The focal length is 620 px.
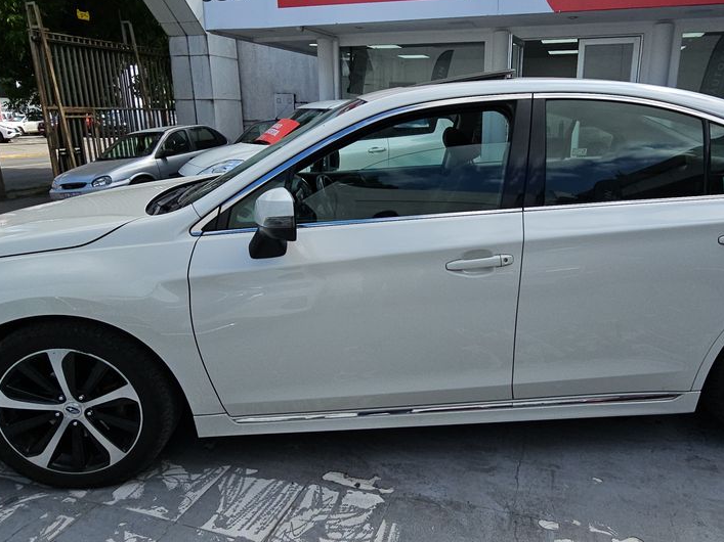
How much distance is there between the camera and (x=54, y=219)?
115 inches

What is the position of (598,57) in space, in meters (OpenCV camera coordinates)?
(3.84, -3.45, 9.66)

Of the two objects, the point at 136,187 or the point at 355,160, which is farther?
the point at 136,187

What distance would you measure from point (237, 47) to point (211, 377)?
43.9 ft

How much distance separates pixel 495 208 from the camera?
2.52 meters

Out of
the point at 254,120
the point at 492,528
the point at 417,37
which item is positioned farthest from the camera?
the point at 254,120

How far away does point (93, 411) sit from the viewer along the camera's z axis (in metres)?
2.68

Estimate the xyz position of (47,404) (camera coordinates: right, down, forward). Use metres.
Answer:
(-1.28, 0.55, 2.68)

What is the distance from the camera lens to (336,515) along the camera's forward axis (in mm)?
2526

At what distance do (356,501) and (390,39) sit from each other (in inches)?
384

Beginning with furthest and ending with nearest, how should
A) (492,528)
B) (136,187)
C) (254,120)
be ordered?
(254,120), (136,187), (492,528)

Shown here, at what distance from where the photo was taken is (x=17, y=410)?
2.69 meters

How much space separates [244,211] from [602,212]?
147 centimetres

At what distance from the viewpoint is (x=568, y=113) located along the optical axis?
2.57m

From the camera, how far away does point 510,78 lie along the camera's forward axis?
2918 millimetres

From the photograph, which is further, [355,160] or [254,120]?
[254,120]

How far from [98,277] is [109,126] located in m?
11.5

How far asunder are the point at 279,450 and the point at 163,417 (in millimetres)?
605

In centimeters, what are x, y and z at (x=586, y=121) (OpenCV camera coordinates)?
(97, -65, 259)

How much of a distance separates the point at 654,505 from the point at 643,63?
8729 millimetres

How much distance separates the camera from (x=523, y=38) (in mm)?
10030

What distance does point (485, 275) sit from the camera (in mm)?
2440
